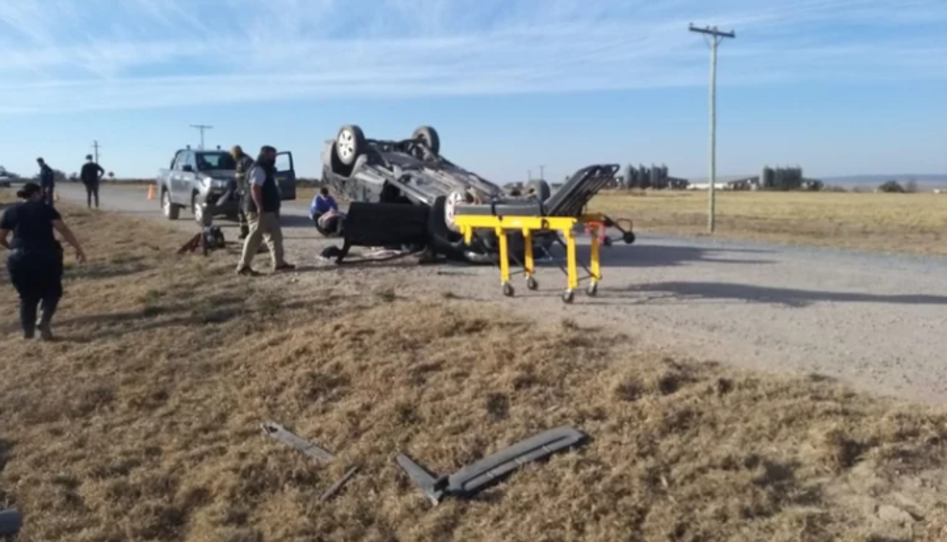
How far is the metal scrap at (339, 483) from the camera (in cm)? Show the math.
Opposite edges: (321, 501), (359, 465)
Physical size ≈ 34.1 cm
Apparent size = √((359 - 321)² + (501 - 465)²) = 52 px
Focal length ≈ 990 px
Depth = focal length · physical size / apparent size = 990 · 34.1 / 52 = 649.2 cm
